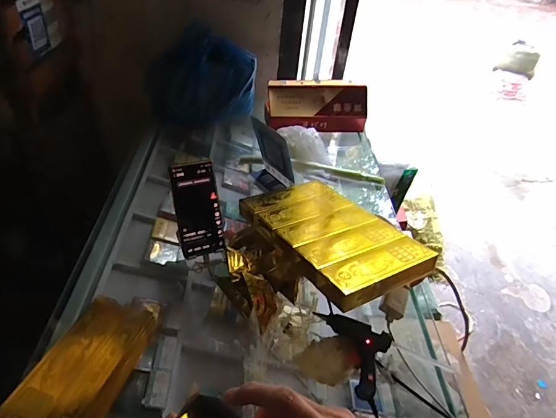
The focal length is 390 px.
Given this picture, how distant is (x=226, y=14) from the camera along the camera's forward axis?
3.557 ft

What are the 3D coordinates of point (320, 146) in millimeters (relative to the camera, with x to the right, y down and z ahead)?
(103, -152, 947)

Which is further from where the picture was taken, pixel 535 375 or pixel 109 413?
pixel 535 375

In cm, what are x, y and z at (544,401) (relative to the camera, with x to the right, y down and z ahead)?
(94.3, 68.1, 137.0)

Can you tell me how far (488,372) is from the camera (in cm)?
142.9

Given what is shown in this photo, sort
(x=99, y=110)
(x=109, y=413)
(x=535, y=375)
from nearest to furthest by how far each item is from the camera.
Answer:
(x=109, y=413)
(x=99, y=110)
(x=535, y=375)

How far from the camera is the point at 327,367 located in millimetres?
558

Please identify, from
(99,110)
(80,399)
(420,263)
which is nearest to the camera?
(80,399)

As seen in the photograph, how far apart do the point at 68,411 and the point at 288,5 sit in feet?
3.88

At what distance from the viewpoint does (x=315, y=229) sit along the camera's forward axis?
671 millimetres

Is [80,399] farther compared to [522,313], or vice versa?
[522,313]

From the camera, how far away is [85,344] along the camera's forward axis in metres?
0.53

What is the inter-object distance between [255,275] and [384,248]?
214mm

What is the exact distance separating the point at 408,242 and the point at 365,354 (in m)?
0.19

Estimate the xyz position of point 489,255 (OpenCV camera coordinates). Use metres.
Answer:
(1.019, 0.225, 1.865)

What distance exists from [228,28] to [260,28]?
0.296 ft

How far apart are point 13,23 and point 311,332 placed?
0.86 meters

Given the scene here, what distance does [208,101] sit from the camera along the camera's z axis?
99.3cm

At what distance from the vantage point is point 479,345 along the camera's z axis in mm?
1491

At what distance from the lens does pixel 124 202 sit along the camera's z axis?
0.80 m

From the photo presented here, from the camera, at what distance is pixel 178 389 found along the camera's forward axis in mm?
586

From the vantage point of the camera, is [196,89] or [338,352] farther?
[196,89]

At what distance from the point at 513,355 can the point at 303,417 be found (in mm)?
1539
